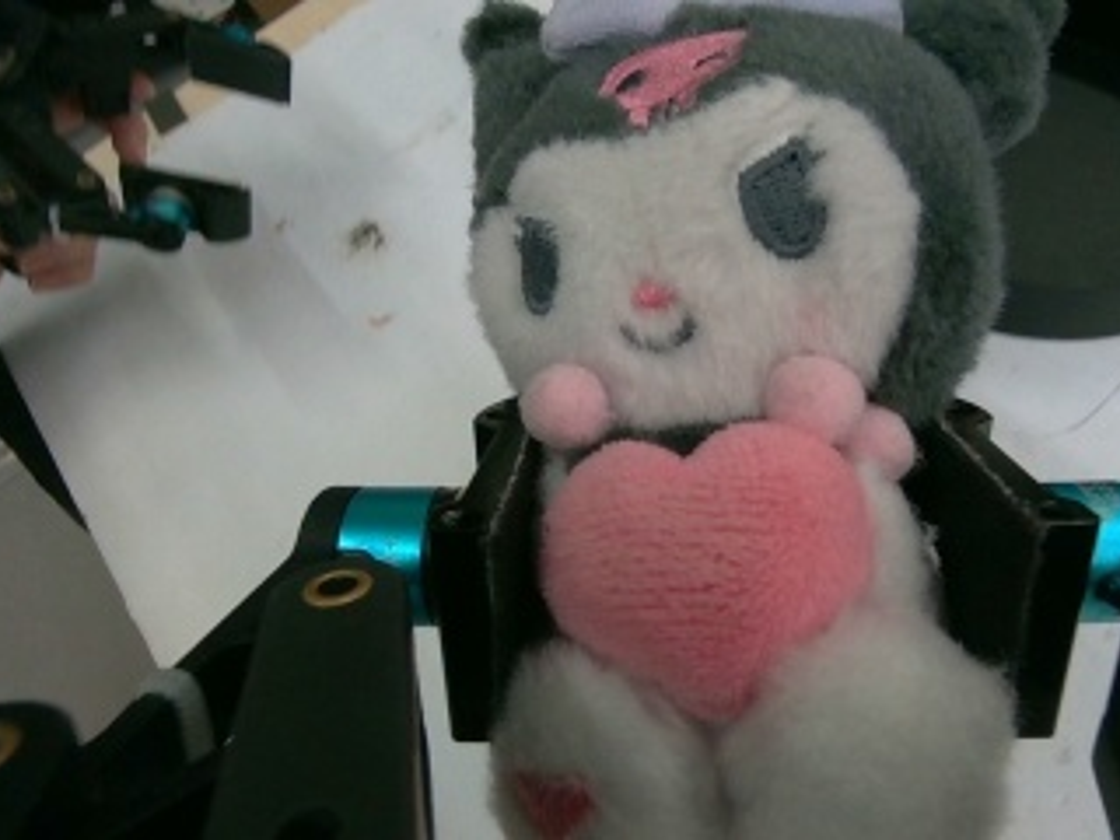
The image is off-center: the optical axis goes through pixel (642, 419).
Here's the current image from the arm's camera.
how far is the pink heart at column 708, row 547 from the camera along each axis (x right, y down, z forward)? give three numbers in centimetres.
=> [0.6, 1.1, 6.7]
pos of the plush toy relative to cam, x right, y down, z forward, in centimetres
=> [0.9, -1.5, 7.7]
